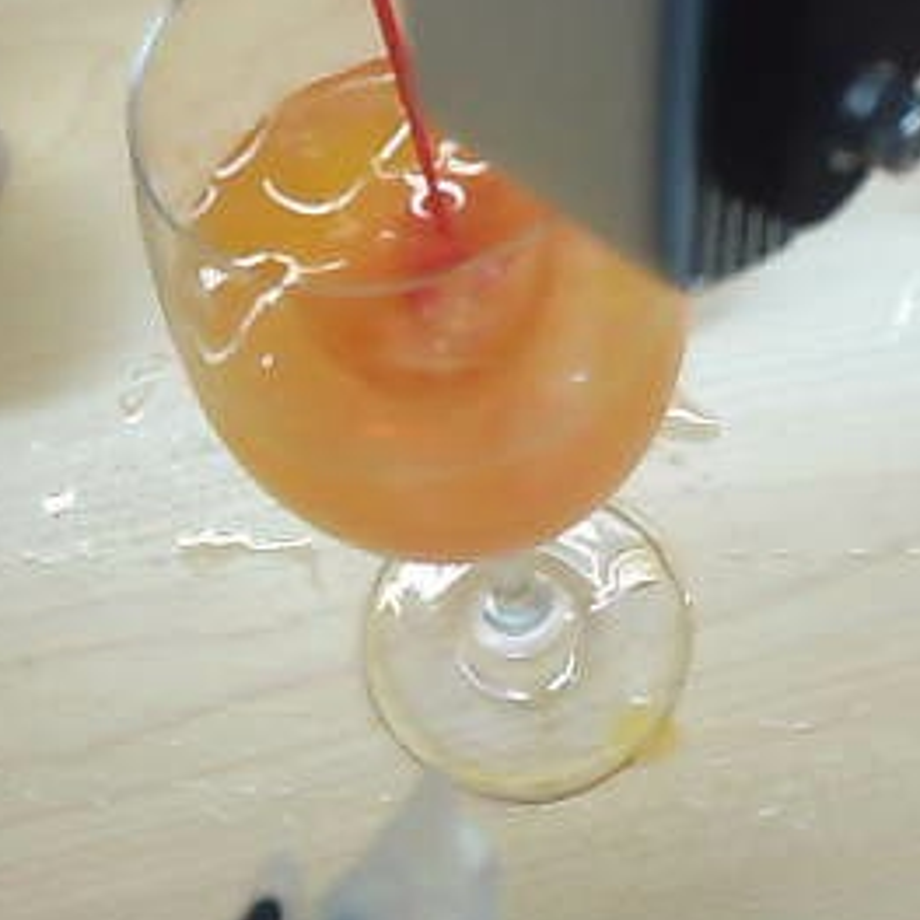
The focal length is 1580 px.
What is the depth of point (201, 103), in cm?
22.2
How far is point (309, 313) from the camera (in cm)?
19.9
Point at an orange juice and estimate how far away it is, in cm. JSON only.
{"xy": [435, 379], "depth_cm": 20.4}
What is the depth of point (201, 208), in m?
0.221
